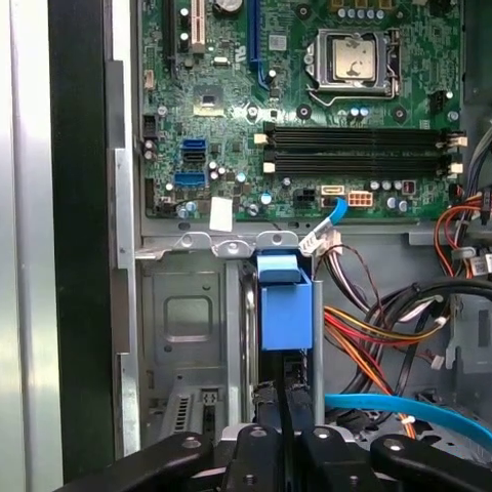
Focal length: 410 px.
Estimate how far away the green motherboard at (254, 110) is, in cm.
31.6
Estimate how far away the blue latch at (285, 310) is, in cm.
17.4
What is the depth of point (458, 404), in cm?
32.7
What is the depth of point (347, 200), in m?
0.303
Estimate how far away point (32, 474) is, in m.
0.317
